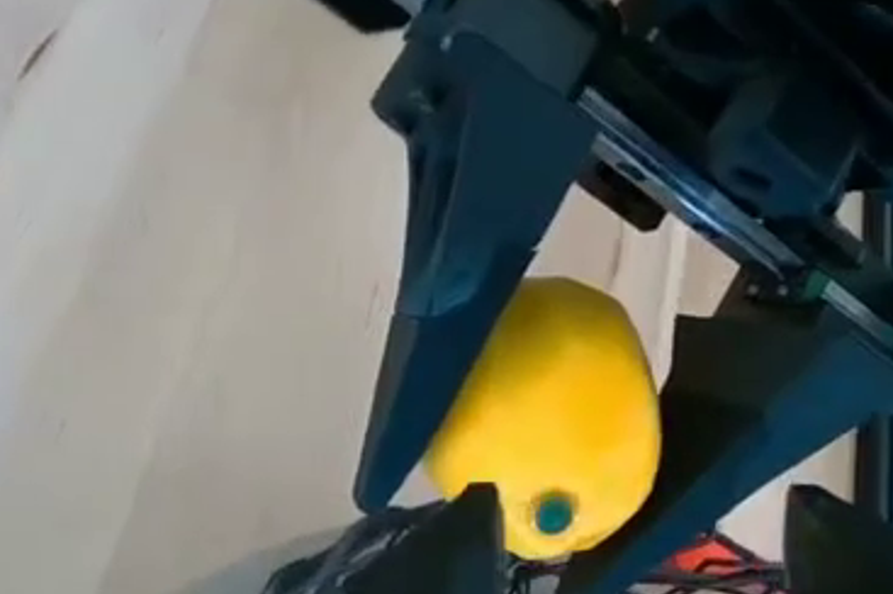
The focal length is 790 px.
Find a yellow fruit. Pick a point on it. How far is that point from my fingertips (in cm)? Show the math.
Where the fingertips would meet: pixel (634, 538), depth ~ 10.9 cm
Yellow fruit: pixel (551, 429), depth ~ 13.3 cm
Ahead = object depth - fingertip depth = 13.3 - 10.9 = 2.4 cm
Right of the fingertips ~ -1.2 cm
Down from the fingertips ~ -1.4 cm
Total distance = sqrt(ahead**2 + right**2 + down**2) = sqrt(2.4**2 + (-1.2)**2 + (-1.4)**2) = 3.0 cm
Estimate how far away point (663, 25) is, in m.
0.123
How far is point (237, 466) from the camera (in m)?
0.324
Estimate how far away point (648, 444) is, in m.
0.140
